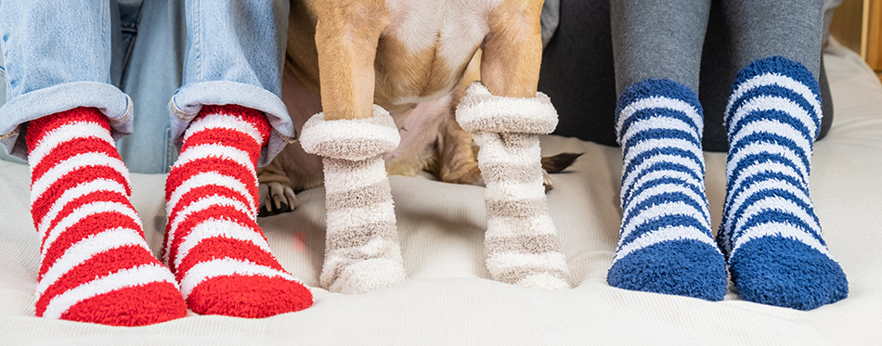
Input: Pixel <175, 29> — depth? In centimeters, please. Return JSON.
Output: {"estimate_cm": 129.0}
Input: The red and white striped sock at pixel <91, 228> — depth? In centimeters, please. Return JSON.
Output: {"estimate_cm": 86.6}
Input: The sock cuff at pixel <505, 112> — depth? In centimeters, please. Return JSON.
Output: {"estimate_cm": 100.0}
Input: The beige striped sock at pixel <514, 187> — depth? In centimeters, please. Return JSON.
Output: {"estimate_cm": 100.7}
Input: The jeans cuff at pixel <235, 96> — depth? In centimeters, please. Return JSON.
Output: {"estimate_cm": 99.0}
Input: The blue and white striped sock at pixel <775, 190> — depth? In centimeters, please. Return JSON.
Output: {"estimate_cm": 97.7}
